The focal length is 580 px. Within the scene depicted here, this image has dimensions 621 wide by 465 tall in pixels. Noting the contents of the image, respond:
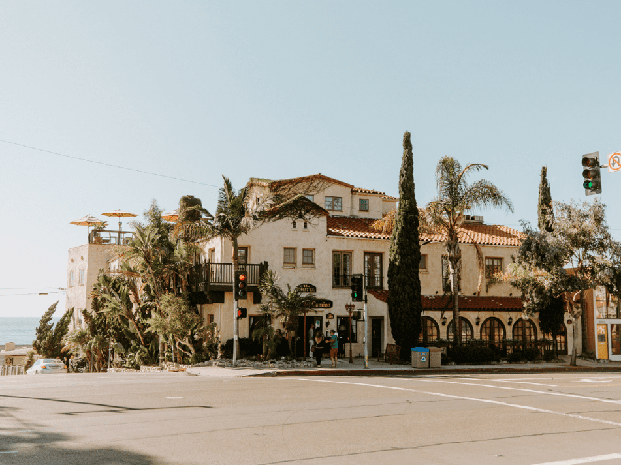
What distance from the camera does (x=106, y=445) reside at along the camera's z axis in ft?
28.9

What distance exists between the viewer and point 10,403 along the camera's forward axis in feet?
45.4

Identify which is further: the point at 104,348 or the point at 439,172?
the point at 104,348

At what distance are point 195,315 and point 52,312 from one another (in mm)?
24925

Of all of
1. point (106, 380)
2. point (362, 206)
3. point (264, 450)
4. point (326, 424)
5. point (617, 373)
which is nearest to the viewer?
point (264, 450)

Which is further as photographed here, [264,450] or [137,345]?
[137,345]

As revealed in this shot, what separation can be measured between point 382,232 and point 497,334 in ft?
30.0

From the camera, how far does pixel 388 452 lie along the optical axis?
8.77 meters

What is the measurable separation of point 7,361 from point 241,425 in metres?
52.9

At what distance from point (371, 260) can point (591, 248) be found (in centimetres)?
1168

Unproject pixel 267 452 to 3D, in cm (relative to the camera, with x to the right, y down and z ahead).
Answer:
(-63, 324, 860)

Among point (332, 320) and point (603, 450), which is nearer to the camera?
point (603, 450)

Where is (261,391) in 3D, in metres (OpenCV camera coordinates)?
(-1.37, 4.47, 16.37)

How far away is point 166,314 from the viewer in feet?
97.2

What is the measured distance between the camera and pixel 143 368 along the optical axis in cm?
3137

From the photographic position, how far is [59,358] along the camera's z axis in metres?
46.7

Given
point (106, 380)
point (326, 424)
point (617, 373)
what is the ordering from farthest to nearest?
point (617, 373), point (106, 380), point (326, 424)

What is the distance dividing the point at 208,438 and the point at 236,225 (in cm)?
1768

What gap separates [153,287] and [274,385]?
14836 mm

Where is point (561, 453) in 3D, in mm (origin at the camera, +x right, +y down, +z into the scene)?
(3863, 3410, 8968)

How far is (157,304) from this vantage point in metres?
31.8

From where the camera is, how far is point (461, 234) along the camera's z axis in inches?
1459

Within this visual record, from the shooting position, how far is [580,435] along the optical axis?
10.4m
